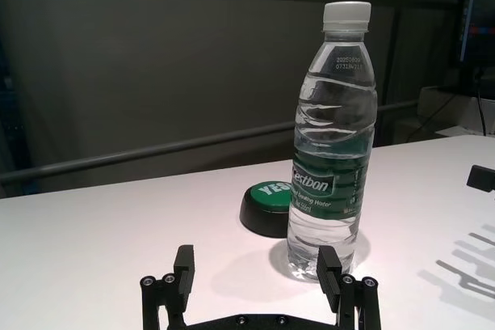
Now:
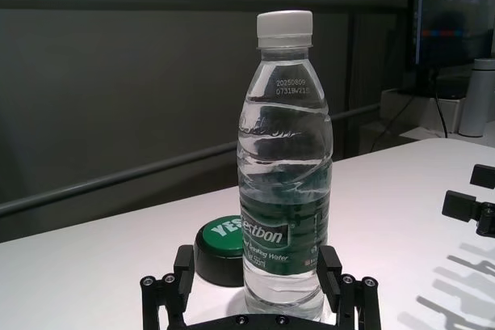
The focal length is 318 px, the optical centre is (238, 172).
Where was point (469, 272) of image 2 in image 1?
[488, 247]
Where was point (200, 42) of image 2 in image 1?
[248, 28]
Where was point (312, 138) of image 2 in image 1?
[360, 110]
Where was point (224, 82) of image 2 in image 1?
[267, 69]
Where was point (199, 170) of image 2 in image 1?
[236, 150]
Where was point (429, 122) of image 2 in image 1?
[468, 122]
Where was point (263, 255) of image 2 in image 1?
[310, 201]
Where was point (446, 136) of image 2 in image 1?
[485, 135]
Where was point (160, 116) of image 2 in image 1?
[205, 96]
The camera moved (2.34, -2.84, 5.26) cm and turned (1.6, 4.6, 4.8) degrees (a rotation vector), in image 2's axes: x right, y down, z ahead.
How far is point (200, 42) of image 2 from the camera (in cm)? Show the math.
Match in image 1: (248, 28)
Lens distortion: small
With the camera's turn undone = (248, 28) rotated by (-1.6, -4.6, -4.8) degrees = (211, 39)
Disparity in x = 211 − 200 = 11 px
Pixels from centre = 211 − 238 = -27 px
Depth = (focal length × move right − pixels from centre × move ahead) / disparity = (318 × 2.34 − (-27) × 5.26) / 11 = (744.12 − (-142.02)) / 11 = 886.14 / 11 = 80.6 cm
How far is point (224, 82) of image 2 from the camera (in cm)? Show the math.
Match in image 1: (267, 69)
Lens distortion: small
With the camera's turn undone = (267, 69) rotated by (-1.6, -4.6, -4.8) degrees = (233, 78)
Disparity in x = 233 − 224 = 9 px, too small to triangulate
Depth ≈ 88.1 cm
